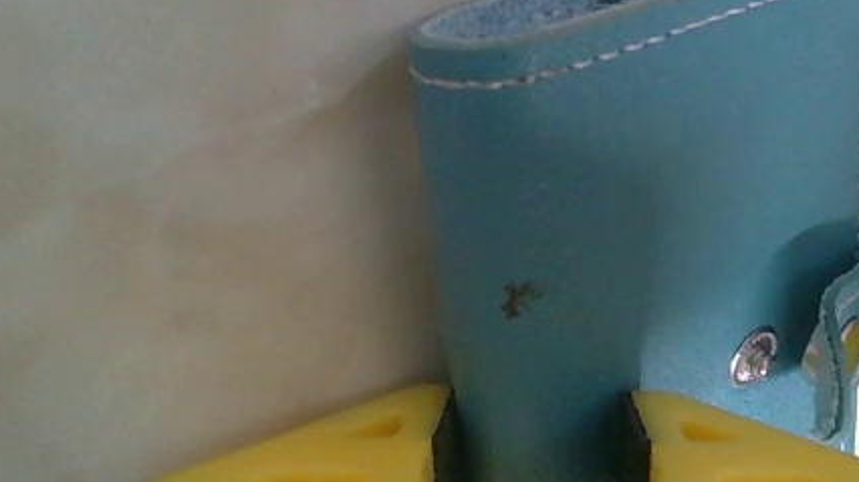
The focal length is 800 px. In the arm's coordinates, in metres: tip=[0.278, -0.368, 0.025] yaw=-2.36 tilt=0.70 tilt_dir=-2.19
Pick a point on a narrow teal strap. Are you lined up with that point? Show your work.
Narrow teal strap: pixel (853, 297)
Where the gripper would land if it went straight down: (543, 427)
Error right in the image: about 0.039 m
Error up in the image: about 0.011 m
Image right, in the arm's axes = (cos(yaw), sin(yaw)) = (cos(-2.36), sin(-2.36)) = (-0.710, -0.704)
Image up, in the arm's axes = (-sin(yaw), cos(yaw)) = (0.704, -0.710)
Move = error right * image right + error up * image up = 0.039 * (-0.710, -0.704) + 0.011 * (0.704, -0.710) = (-0.020, -0.035) m
New position = tip + move = (0.278, -0.368) + (-0.020, -0.035) = (0.258, -0.403) m
Distance to move = sqrt((-0.020)^2 + (-0.035)^2) = 0.040 m
Lined up (within 0.02 m)? 0.040 >= 0.02, so no
